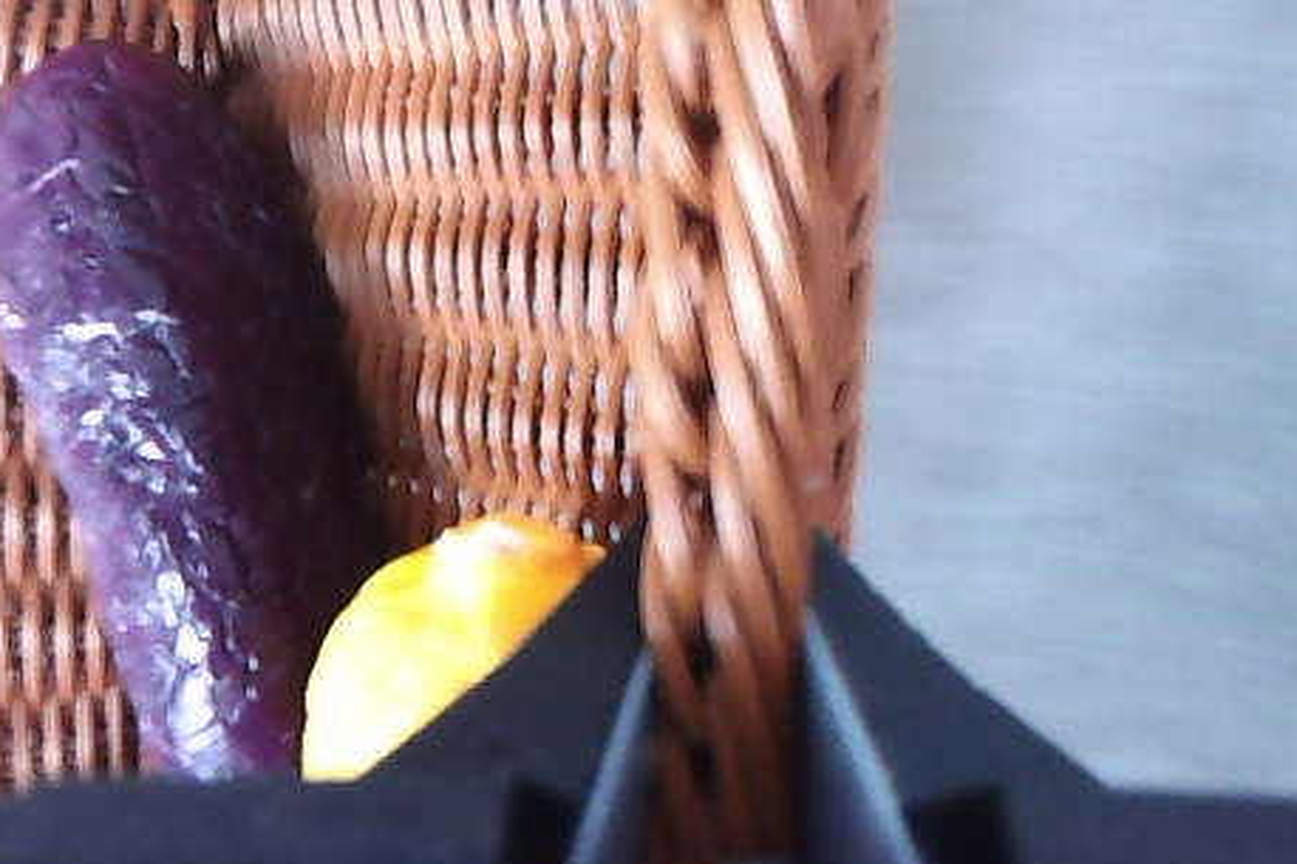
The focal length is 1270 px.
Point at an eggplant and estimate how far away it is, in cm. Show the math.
Location: (168, 381)
Edges: (72, 50), (299, 709)
Apparent size = sqrt((299 - 72)**2 + (709 - 50)**2) = 697 px
Real size ~ 10.7 cm
Distance from the camera = focal length * real size / apparent size = 1270 * 10.7 / 697 = 19.5 cm
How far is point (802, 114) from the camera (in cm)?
10.2
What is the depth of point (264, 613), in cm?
18.4
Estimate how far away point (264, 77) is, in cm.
22.8
